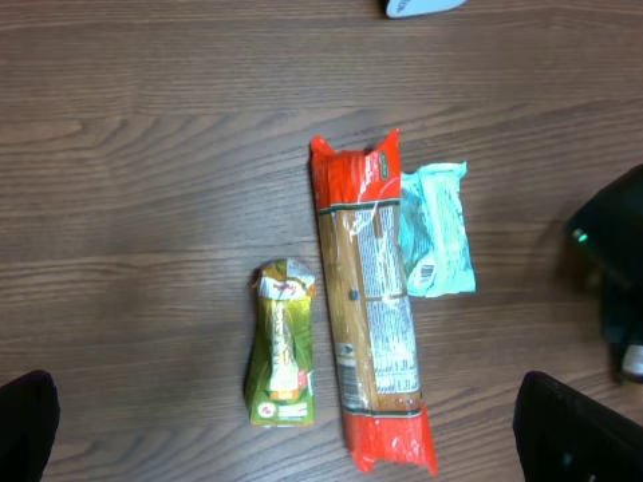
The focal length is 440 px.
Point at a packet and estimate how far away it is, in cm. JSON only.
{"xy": [355, 176], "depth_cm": 37.2}
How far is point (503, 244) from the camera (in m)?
0.442
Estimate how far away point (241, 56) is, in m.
0.410
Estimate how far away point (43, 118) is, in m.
0.384
